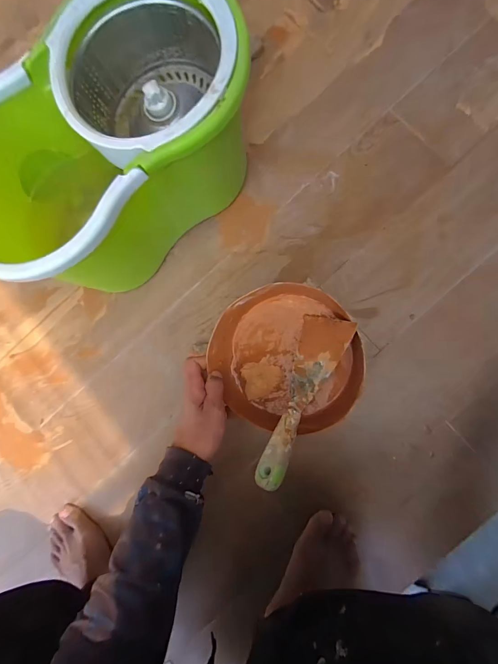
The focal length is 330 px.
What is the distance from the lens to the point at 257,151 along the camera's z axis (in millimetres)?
599

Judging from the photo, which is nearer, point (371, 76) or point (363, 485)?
point (363, 485)

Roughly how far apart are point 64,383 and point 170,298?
25.4 centimetres

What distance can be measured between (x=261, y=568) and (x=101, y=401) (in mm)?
387

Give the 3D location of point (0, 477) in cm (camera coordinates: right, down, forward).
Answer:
(-46.2, 27.2, 61.0)

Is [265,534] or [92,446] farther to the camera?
[92,446]

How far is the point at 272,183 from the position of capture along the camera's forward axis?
591mm

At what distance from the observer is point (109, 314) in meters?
0.61

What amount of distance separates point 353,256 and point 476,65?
397mm

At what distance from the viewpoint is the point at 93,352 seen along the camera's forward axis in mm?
604

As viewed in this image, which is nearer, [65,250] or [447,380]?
[65,250]

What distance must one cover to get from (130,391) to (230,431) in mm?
195

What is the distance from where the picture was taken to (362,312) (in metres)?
0.55

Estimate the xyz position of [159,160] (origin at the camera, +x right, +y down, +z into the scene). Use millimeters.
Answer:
(-103, -197, 381)

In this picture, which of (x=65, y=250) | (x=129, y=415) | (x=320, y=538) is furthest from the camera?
(x=129, y=415)

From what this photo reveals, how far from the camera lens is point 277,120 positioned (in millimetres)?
601

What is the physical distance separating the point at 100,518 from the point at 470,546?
68.4cm

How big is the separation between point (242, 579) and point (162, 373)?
355 millimetres

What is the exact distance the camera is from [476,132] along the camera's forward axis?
21.78 inches

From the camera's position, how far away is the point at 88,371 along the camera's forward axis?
601mm

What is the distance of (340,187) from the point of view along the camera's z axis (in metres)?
0.58

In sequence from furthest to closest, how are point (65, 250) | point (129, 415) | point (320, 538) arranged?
point (129, 415), point (320, 538), point (65, 250)

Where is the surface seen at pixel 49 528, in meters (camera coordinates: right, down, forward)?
(-0.346, 0.341, 0.568)
